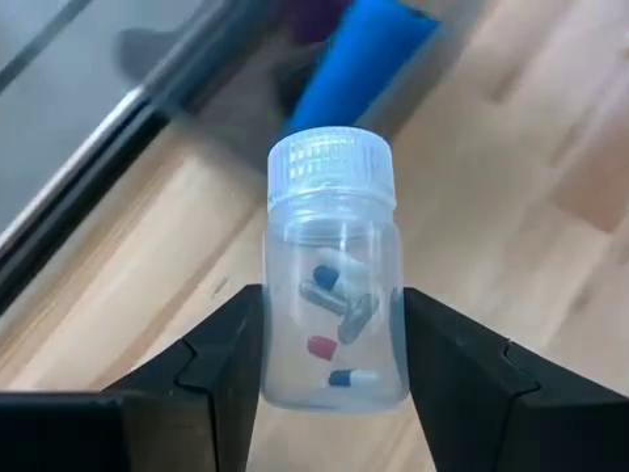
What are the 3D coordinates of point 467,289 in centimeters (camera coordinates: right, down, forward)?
(8.6, 3.0, 24.6)

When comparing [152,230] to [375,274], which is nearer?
[375,274]

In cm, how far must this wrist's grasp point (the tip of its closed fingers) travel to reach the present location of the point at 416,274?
15.1

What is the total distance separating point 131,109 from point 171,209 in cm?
7.9

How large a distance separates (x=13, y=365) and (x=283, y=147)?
25.6cm

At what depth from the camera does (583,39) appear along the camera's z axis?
0.956 feet

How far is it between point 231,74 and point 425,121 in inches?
5.52

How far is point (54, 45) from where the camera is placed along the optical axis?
1.490m

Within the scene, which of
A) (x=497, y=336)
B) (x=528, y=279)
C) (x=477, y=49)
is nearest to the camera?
(x=497, y=336)

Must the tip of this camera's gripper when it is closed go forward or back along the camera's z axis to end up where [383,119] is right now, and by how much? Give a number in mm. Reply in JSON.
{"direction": "forward", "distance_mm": 122}

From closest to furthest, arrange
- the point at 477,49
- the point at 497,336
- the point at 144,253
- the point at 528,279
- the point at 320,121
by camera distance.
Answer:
the point at 497,336 < the point at 320,121 < the point at 528,279 < the point at 144,253 < the point at 477,49

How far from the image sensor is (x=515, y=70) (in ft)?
0.945

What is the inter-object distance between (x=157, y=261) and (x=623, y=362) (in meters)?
0.268

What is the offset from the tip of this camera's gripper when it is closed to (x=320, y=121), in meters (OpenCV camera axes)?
(-0.001, -0.080, 0.114)

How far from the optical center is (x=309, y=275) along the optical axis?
0.308 feet

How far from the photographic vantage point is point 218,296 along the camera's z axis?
0.838 feet

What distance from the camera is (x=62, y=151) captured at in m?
1.338

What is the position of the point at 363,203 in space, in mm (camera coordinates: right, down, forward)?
(11, -7, 96)

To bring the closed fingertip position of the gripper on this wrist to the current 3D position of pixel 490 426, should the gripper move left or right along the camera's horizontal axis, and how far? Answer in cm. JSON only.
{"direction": "right", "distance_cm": 2.4}

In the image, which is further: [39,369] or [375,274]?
[39,369]

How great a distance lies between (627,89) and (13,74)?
1819 millimetres

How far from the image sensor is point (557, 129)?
272 mm

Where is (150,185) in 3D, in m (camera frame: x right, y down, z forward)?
(-0.112, -0.034, 0.283)

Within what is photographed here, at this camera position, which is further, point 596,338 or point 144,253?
point 144,253

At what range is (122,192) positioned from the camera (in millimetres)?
283

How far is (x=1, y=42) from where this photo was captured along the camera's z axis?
4.984 ft

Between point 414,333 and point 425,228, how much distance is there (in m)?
0.172
